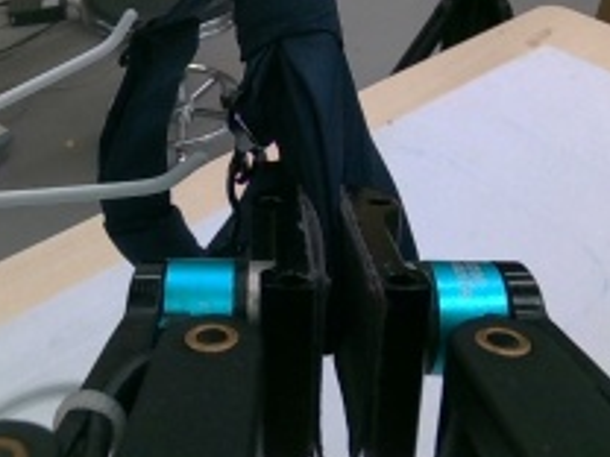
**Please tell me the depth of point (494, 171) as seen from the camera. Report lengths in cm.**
roughly 46.2 cm

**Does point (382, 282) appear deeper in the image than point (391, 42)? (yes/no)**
no

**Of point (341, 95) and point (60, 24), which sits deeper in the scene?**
point (60, 24)

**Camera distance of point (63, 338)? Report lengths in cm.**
roughly 36.0 cm

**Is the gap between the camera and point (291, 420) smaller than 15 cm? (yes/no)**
yes

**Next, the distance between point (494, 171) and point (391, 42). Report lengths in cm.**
roughly 153.3 cm

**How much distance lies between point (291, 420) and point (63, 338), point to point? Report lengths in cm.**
roughly 30.7 cm

